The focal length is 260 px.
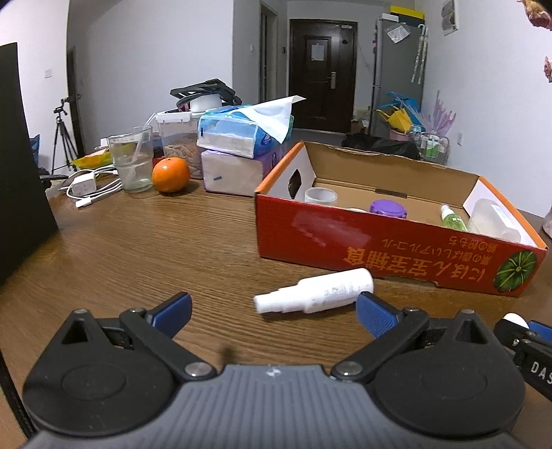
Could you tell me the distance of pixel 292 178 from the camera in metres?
0.329

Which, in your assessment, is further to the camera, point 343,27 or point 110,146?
point 343,27

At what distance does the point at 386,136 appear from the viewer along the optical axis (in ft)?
8.210

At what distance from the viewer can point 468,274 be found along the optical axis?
8.08 inches

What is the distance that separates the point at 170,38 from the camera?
6.919 feet

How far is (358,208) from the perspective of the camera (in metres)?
0.369

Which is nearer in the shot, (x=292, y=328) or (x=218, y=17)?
(x=292, y=328)

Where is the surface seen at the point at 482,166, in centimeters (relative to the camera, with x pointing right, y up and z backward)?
(116.9, 35.8, -107.4)

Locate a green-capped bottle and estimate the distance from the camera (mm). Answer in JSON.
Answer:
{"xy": [452, 218], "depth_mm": 285}

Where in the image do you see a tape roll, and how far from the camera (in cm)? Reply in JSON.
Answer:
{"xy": [321, 196], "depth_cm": 35.6}

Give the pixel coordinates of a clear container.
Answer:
(493, 219)

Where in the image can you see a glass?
(133, 162)

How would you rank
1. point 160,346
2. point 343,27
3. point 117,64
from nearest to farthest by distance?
point 160,346
point 117,64
point 343,27

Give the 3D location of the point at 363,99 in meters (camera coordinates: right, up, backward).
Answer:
(1.533, 2.264, -3.891)

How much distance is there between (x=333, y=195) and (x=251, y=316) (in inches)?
8.18

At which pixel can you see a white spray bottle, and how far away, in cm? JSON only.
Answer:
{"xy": [316, 291], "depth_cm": 19.5}

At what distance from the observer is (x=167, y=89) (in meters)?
2.456

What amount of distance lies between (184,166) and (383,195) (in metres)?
0.335

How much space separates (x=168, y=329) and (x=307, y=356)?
0.358ft

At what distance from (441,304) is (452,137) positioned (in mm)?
1876

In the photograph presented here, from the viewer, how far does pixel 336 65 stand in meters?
3.690

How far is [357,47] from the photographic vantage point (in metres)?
3.394

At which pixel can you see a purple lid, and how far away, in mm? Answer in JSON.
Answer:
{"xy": [386, 208], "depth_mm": 328}
